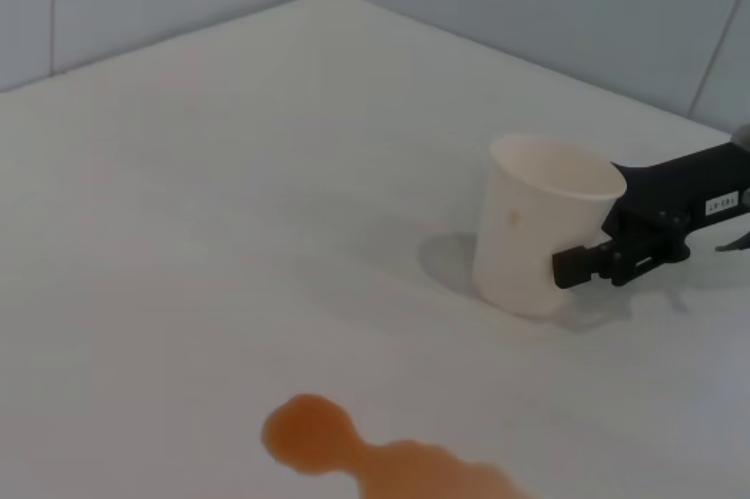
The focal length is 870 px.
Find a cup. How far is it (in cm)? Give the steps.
Position in the image: (534, 229)
Endpoints: (536, 316), (561, 139)
Size in the image = √((561 − 536)² + (316 − 139)²) = 179 px
True size ≈ 9.8 cm
Distance from the camera = focal length × true size / size in the image = 870 × 9.8 / 179 = 47.6 cm
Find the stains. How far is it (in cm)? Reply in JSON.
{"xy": [407, 476], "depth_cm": 35.5}
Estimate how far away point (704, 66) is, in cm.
82.0
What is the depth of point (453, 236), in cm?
53.3
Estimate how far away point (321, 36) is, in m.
0.773
